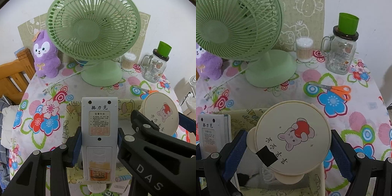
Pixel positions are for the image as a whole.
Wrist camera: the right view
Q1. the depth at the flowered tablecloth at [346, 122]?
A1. 267mm

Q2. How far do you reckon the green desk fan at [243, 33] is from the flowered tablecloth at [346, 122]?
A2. 291mm

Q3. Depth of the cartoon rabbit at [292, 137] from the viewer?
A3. 104mm

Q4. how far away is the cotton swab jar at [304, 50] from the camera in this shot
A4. 350mm

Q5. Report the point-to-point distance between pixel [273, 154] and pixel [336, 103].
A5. 243mm

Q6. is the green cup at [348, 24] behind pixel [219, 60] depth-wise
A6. no

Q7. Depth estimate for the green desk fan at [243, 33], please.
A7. 156mm

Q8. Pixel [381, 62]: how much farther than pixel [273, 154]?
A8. 385mm

